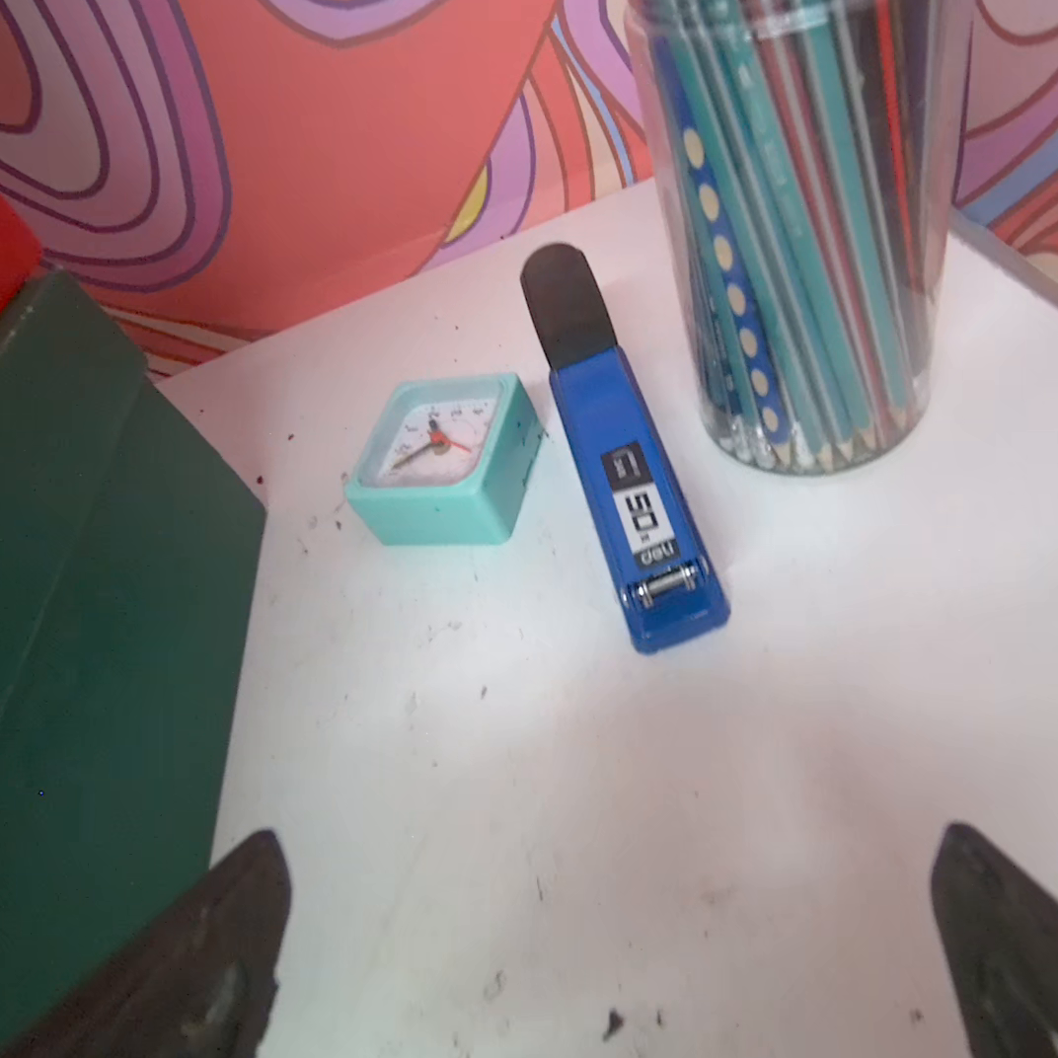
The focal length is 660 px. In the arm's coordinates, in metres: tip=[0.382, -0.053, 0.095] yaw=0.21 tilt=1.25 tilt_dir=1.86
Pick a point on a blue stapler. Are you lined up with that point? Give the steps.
Blue stapler: pixel (627, 468)
Going straight down, the gripper lands at: (703, 988)
Error right in the picture ≈ -0.008 m
Error up in the picture ≈ 0.118 m
Picture right, in the arm's axes = (cos(yaw), sin(yaw)) = (cos(0.21), sin(0.21)) = (0.978, 0.208)
Picture up, in the arm's axes = (-sin(yaw), cos(yaw)) = (-0.208, 0.978)
Move = error right × picture right + error up × picture up = -0.008 × (0.978, 0.208) + 0.118 × (-0.208, 0.978) = (-0.032, 0.114) m
Goal = tip + move = (0.382, -0.053) + (-0.032, 0.114) = (0.350, 0.061) m
Length of the move = √((-0.032)² + 0.114²) = 0.118 m
Lined up (within 0.02 m)? 0.118 ≥ 0.02, so no
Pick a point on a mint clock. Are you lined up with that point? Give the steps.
Mint clock: pixel (443, 465)
Going straight down, the gripper lands at: (703, 988)
Error right in the picture ≈ -0.081 m
Error up in the picture ≈ 0.149 m
Picture right, in the arm's axes = (cos(yaw), sin(yaw)) = (cos(0.21), sin(0.21)) = (0.978, 0.208)
Picture up, in the arm's axes = (-sin(yaw), cos(yaw)) = (-0.208, 0.978)
Move = error right × picture right + error up × picture up = -0.081 × (0.978, 0.208) + 0.149 × (-0.208, 0.978) = (-0.110, 0.129) m
Goal = tip + move = (0.382, -0.053) + (-0.110, 0.129) = (0.272, 0.076) m
Length of the move = √((-0.110)² + 0.129²) = 0.170 m
Lined up (within 0.02 m)? 0.170 ≥ 0.02, so no
